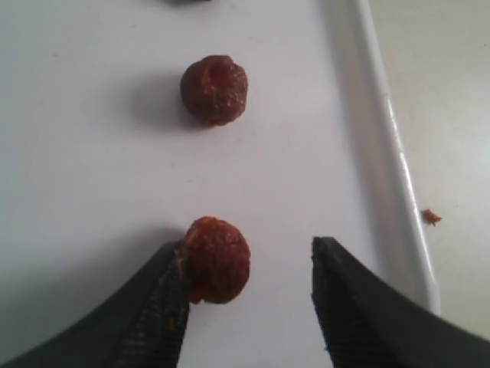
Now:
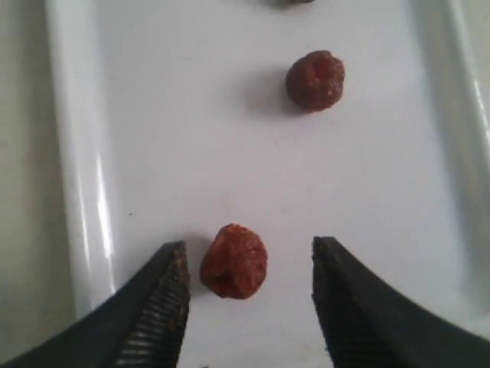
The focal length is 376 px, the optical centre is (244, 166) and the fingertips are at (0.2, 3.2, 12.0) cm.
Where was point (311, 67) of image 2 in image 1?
[208, 74]
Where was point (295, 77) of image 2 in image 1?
[190, 83]
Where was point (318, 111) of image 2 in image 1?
[221, 125]
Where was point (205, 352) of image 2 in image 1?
out of view
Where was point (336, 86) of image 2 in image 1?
[237, 97]
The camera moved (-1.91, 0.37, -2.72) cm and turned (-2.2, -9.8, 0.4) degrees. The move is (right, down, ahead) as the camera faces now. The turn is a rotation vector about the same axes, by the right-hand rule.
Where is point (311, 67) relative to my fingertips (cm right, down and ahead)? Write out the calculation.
Same point in image 1: (208, 74)
Lens distortion: small
Corrected for the turn = (208, 74) rotated by (2.2, 9.8, -0.4) degrees = (272, 59)
Parallax in x = 272 - 311 = -39 px
Pixels from centre = 272 - 244 = 28 px
Depth = (focal length * move right - pixels from centre * move ahead) / parallax = (376 * (-1.91) - 28 * (-2.72)) / (-39) = (-718.16 - (-76.16)) / (-39) = -642 / (-39) = 16.5 cm
Right of the camera = (x - centre x) * depth / focal length = (311 - 244) * 16.5 / 376 = 2.9 cm
Down from the camera = (y - centre y) * depth / focal length = (67 - 166) * 16.5 / 376 = -4.3 cm
From the fingertips = (right, down, depth) - fingertips = (2.9, -4.3, 16.5) - (0.2, 3.2, 12.0) = (2.7, -7.5, 4.5) cm
Would the fingertips close on that exact spot? no
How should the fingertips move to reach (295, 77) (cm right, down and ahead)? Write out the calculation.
Same point in image 1: (190, 83)
Lens distortion: small
Corrected for the turn = (190, 83) rotated by (2.2, 9.8, -0.4) degrees = (254, 69)
Parallax in x = 254 - 295 = -41 px
Pixels from centre = 254 - 244 = 10 px
Depth = (focal length * move right - pixels from centre * move ahead) / parallax = (376 * (-1.91) - 10 * (-2.72)) / (-41) = (-718.16 - (-27.2)) / (-41) = -690.96 / (-41) = 16.9 cm
Right of the camera = (x - centre x) * depth / focal length = (295 - 244) * 16.9 / 376 = 2.3 cm
Down from the camera = (y - centre y) * depth / focal length = (77 - 166) * 16.9 / 376 = -4.0 cm
From the fingertips = (right, down, depth) - fingertips = (2.3, -4.0, 16.9) - (0.2, 3.2, 12.0) = (2.1, -7.2, 4.9) cm
Would the fingertips close on that exact spot? no
